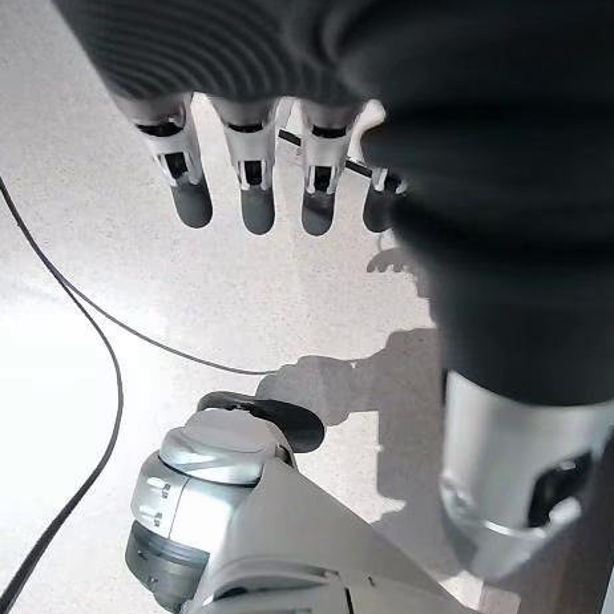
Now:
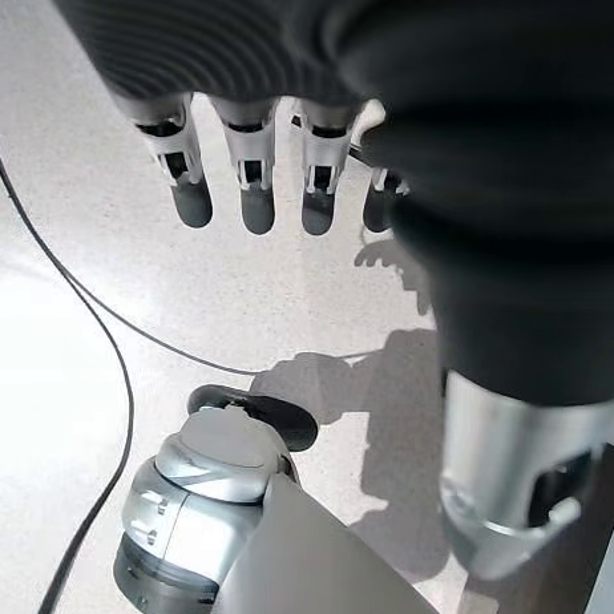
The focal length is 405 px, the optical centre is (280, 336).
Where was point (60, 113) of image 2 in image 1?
[61, 145]
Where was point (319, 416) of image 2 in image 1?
[325, 417]
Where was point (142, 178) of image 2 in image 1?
[140, 199]
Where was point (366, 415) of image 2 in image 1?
[373, 415]
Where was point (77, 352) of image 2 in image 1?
[88, 368]
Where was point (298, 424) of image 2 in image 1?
[305, 426]
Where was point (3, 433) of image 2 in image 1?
[21, 449]
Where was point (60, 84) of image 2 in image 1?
[60, 118]
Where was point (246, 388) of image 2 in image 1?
[252, 393]
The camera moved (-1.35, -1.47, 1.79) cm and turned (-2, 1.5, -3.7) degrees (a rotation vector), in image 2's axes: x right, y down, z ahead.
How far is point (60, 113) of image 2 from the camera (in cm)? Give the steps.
Same point in image 1: (61, 145)
Lens distortion: small
Without the rotation = (61, 145) rotated by (2, -1.5, 3.7) degrees = (57, 110)
Disparity in x = 57 - 60 = -3 px, too small to triangulate
Depth ~ 55.9 cm
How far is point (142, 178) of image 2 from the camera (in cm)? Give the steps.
Same point in image 1: (140, 199)
Lens distortion: small
Without the rotation = (140, 199) rotated by (2, -1.5, 3.7) degrees = (136, 172)
Disparity in x = 136 - 142 = -6 px, too small to triangulate
Depth ~ 57.2 cm
